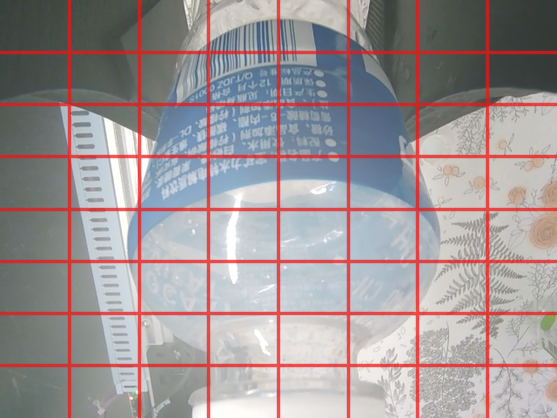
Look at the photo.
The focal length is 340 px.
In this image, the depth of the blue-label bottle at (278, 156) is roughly 5.1 cm.
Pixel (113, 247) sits 37.2 cm from the camera.
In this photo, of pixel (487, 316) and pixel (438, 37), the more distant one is pixel (487, 316).
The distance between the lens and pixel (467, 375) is 41.6 cm.
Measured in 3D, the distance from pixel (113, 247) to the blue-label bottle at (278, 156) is 37.3 cm.
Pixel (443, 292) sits 38.5 cm from the camera.
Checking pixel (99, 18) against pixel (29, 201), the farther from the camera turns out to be pixel (29, 201).
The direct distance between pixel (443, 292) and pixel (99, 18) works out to 41.0 cm.
